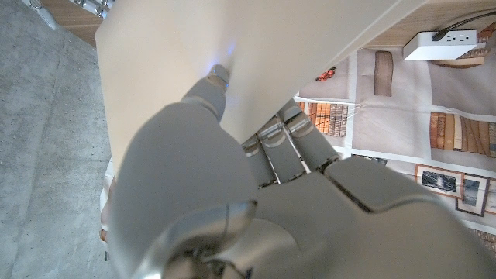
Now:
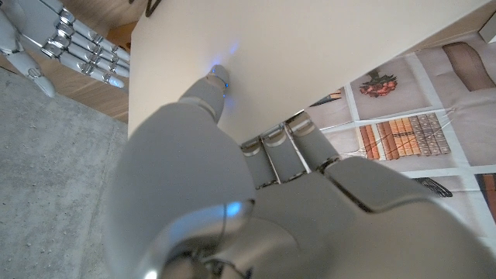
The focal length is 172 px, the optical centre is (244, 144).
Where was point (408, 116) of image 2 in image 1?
[331, 103]
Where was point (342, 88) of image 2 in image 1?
hidden
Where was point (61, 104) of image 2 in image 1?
out of view
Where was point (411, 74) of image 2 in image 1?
[346, 68]
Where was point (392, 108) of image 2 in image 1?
[323, 93]
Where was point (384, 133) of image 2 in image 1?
[310, 112]
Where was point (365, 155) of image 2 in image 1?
hidden
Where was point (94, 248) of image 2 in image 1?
[48, 156]
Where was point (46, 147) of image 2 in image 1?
out of view
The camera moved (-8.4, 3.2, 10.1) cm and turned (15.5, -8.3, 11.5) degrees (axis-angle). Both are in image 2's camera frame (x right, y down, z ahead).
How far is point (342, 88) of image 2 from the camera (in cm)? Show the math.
In image 1: hidden, so can't triangulate
Estimated depth ≈ 59.3 cm
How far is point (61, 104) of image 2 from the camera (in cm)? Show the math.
In image 1: out of view, so can't triangulate
Estimated depth ≈ 65.3 cm
